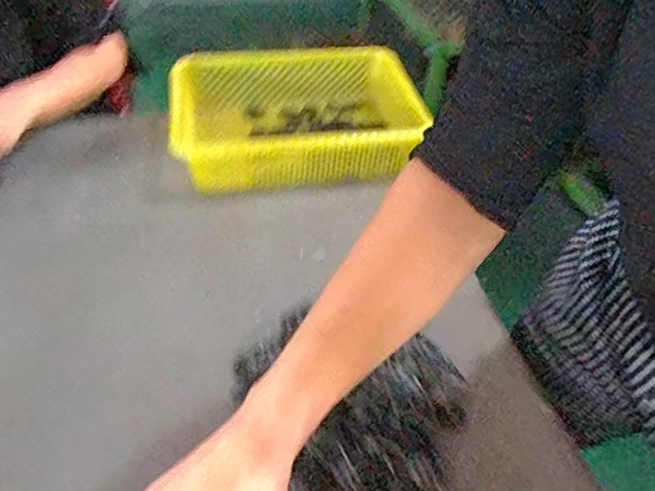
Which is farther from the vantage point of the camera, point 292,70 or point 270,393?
point 292,70

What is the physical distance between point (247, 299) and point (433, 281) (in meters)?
0.366

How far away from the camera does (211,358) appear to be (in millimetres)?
624

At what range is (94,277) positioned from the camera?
2.222 feet

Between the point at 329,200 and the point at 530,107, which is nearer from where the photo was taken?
the point at 530,107

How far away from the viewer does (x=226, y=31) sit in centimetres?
254.2

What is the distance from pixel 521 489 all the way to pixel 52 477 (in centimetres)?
45.0

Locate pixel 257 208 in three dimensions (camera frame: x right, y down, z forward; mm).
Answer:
(-95, -50, 733)

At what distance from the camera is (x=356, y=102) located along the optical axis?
0.916 m

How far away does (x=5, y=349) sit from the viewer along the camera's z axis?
59.8 cm

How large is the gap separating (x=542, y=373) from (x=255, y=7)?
8.149ft

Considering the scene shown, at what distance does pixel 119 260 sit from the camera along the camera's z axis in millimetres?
701

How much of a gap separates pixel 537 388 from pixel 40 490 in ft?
1.648

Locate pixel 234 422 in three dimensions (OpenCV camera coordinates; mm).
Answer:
(-51, 97, 299)

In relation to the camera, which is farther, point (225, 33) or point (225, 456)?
point (225, 33)

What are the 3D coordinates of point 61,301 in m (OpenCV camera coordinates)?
(-0.320, 0.068, 0.653)

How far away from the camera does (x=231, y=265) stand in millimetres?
704

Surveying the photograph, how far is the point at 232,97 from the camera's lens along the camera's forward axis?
864mm

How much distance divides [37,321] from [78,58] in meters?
0.460

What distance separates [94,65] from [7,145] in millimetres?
224

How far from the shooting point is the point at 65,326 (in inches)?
24.77

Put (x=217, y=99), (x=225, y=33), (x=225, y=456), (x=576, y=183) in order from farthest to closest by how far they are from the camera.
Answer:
(x=225, y=33), (x=217, y=99), (x=576, y=183), (x=225, y=456)

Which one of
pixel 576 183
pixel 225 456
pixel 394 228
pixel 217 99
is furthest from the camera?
pixel 217 99
